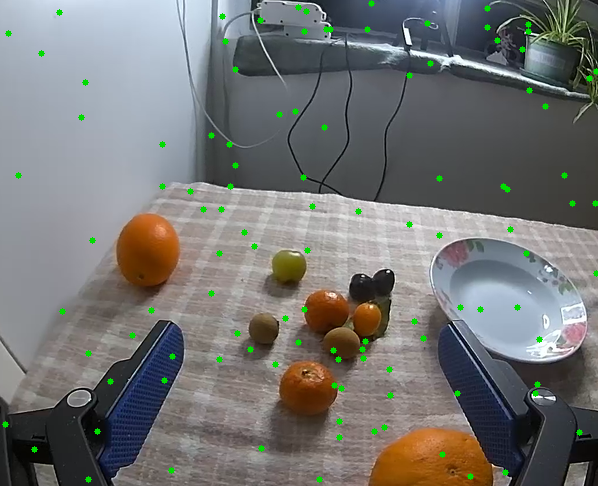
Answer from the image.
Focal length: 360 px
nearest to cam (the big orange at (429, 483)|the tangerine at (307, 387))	the big orange
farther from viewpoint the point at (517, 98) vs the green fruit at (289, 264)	the point at (517, 98)
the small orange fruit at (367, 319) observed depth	28.8 centimetres
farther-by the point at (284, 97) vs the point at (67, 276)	35.0 centimetres
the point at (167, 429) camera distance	21.0 centimetres
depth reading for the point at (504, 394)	7.0 centimetres
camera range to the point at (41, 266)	27.0 centimetres
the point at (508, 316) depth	30.6 centimetres
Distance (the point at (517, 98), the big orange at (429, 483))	74.9 centimetres
